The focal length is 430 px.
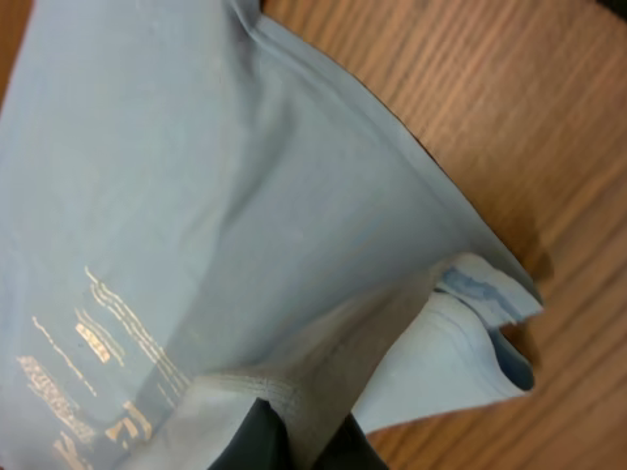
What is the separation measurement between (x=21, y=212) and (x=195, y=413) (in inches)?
8.78

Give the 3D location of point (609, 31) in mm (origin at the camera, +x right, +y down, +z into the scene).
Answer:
(102, -70, 148)

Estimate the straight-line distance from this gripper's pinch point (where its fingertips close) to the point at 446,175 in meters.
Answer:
0.126

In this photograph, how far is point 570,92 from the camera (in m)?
0.158

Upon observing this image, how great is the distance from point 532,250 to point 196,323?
0.701 feet

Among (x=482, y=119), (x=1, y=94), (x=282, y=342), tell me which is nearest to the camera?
(x=482, y=119)

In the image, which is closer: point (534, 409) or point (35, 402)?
point (534, 409)

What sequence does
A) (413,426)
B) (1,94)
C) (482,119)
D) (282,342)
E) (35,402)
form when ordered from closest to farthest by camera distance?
(482,119) → (413,426) → (282,342) → (1,94) → (35,402)

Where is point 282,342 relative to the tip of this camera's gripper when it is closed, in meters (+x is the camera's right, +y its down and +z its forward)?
(-0.016, 0.032, 0.167)

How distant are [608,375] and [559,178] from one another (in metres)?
0.089

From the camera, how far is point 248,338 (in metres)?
0.275

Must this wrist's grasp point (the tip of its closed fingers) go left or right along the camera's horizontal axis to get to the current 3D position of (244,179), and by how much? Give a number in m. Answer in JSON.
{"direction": "left", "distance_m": 0.035}

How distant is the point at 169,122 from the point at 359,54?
0.122m

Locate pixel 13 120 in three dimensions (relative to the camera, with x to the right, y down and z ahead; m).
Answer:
(-0.230, -0.088, 0.314)

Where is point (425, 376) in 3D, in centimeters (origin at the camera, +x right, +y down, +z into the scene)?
(5.7, 7.3, 21.9)

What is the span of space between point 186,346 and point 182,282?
53mm

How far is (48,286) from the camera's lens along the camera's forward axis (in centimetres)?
36.7

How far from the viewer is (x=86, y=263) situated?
32.8 centimetres

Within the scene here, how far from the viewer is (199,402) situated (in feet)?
1.035

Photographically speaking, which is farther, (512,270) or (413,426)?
(413,426)

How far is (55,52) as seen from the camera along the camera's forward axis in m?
0.269

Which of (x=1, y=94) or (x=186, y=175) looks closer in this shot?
(x=186, y=175)

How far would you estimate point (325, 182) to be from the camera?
0.701 ft

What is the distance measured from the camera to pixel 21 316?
408 mm

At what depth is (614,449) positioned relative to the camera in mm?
193

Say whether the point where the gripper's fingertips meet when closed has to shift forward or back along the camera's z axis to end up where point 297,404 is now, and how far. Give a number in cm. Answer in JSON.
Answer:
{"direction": "back", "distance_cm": 2.3}
